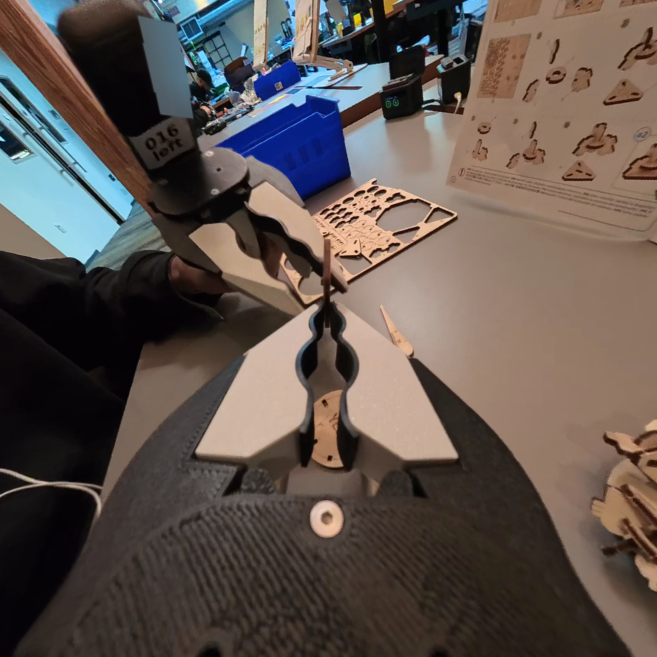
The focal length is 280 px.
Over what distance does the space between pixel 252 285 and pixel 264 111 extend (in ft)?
4.595

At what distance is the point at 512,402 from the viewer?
161 mm

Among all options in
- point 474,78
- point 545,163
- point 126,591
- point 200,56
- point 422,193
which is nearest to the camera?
point 126,591

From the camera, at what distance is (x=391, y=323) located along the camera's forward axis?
0.226 m

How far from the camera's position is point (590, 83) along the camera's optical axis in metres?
0.189

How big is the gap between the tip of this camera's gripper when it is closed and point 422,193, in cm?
27.2

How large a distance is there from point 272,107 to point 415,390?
1.489 metres

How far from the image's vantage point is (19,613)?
16.7 cm

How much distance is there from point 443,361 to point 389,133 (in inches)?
20.32

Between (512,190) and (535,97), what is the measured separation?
66mm

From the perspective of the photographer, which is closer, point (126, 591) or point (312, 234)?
point (126, 591)

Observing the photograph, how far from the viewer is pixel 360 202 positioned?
0.384 meters

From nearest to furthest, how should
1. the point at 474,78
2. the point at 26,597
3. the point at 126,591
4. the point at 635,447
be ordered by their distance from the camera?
the point at 126,591 < the point at 635,447 < the point at 26,597 < the point at 474,78

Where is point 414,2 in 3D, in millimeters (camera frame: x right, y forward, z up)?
(664, 2118, 2505)

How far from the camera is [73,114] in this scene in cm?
134.4

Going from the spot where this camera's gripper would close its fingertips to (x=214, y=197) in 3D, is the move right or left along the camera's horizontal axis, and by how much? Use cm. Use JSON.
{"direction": "left", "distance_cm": 7.9}

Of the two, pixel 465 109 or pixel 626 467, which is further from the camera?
pixel 465 109

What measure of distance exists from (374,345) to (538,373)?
12.9 cm

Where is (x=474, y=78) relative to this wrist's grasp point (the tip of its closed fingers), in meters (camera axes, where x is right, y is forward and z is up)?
(0.132, 0.097, 0.212)

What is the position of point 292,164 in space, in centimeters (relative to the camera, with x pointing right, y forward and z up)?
(-5.6, 42.0, 24.9)

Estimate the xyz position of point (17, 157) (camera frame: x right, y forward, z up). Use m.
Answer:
(-3.664, 3.245, 2.008)

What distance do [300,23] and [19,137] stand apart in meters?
4.610

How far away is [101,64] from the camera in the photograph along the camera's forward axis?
131mm

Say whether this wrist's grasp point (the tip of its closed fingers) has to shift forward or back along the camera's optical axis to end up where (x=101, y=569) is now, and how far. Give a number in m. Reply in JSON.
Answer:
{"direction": "back", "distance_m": 0.106}

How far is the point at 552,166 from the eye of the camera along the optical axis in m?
0.223

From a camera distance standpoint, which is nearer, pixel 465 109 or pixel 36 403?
pixel 36 403

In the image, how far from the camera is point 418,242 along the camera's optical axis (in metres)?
0.287
